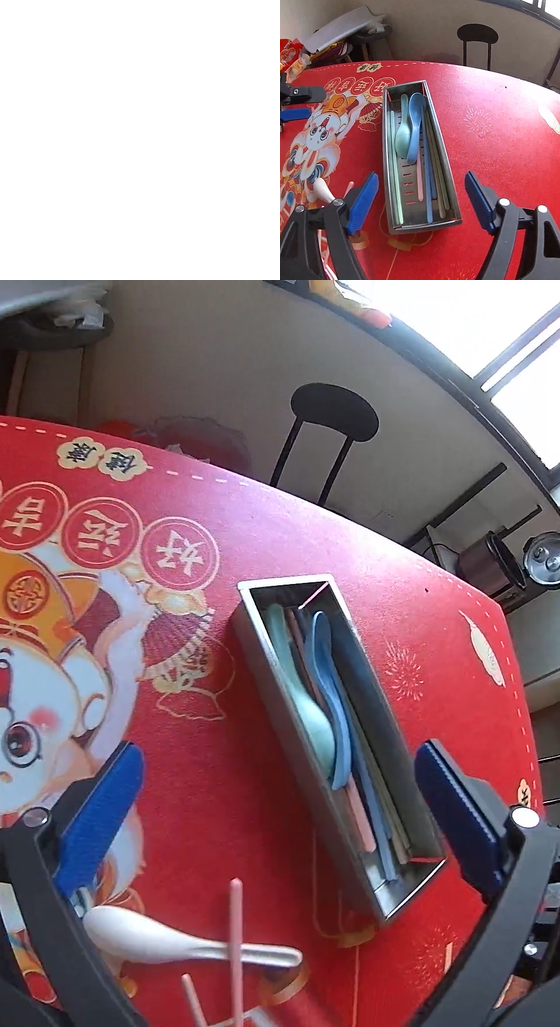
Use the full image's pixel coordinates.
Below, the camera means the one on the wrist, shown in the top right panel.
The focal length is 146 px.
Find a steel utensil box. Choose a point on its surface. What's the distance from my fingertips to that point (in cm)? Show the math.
Where the fingertips would meet: pixel (421, 174), depth ≈ 12.9 cm
Steel utensil box: pixel (446, 164), depth ≈ 20.6 cm
Forward = object depth - fingertip depth = 20.6 - 12.9 = 7.7 cm
Right of the fingertips ≈ 3.6 cm
Down from the fingertips ≈ 0.6 cm
Straight-line distance = √(forward² + right² + down²) = √(7.7² + 3.6² + 0.6²) = 8.5 cm
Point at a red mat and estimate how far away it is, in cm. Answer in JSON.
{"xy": [504, 143], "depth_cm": 25.7}
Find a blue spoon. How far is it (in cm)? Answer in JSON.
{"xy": [415, 129], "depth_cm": 26.5}
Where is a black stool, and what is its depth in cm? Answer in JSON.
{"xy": [477, 33], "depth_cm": 62.6}
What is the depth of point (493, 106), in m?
0.308
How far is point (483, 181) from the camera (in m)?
0.224
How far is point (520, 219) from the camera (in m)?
0.061
